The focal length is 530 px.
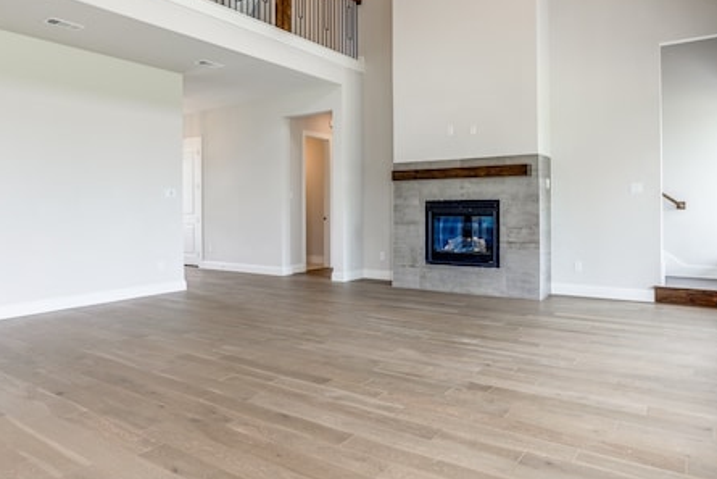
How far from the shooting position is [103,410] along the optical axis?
259cm

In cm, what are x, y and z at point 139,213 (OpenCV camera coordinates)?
(-252, -30, 588)

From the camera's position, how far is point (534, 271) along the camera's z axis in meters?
5.93

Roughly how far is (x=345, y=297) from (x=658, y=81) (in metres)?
4.05

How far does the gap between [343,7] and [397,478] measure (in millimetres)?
6884

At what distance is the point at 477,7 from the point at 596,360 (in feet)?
14.3

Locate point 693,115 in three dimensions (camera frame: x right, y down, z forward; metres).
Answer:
(4.13, -1.54, 6.70)

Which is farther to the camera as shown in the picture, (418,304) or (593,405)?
(418,304)

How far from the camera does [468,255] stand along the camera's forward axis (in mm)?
6327

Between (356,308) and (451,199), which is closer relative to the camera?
(356,308)

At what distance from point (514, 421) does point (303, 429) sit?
995 mm

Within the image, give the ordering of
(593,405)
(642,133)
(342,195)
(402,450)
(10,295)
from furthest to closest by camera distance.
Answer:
(342,195) > (642,133) > (10,295) > (593,405) > (402,450)

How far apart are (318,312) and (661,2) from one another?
4.82 meters

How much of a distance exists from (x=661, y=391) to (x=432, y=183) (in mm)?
3903

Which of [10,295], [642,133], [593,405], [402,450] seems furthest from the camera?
[642,133]

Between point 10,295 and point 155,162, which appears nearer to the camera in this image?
point 10,295

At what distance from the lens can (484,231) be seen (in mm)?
6264

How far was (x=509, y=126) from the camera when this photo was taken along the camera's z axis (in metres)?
6.07

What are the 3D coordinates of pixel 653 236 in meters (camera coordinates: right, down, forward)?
(3.12, -0.04, 5.79)

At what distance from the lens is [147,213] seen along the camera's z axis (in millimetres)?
5974

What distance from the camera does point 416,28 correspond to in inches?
260

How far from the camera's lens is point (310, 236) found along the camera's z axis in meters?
9.44

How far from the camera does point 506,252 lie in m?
6.08
